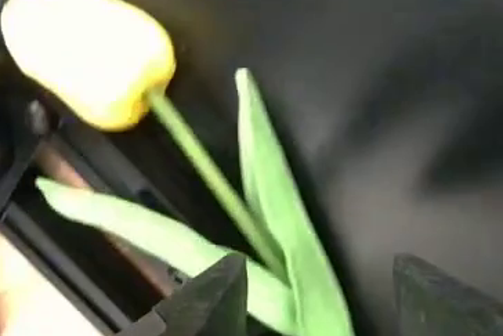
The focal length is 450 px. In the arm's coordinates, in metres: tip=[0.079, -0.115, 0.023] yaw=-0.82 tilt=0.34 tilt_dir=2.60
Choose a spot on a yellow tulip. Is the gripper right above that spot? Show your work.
Yellow tulip: at (90, 54)
Spot straight below the gripper: (355, 212)
Gap right in the picture ≈ -0.074 m
Gap up in the picture ≈ 0.047 m
Picture right, in the arm's axes = (cos(yaw), sin(yaw)) = (cos(-0.82), sin(-0.82)) = (0.682, -0.731)
Picture up, in the arm's axes = (-sin(yaw), cos(yaw)) = (0.731, 0.682)
Move = gap right × picture right + gap up × picture up = -0.074 × (0.682, -0.731) + 0.047 × (0.731, 0.682) = (-0.016, 0.086) m
Target = tip + move = (0.079, -0.115) + (-0.016, 0.086) = (0.063, -0.029) m
Length of the move = √((-0.016)² + 0.086²) = 0.087 m
Lined up (within 0.02 m)? 0.087 ≥ 0.02, so no
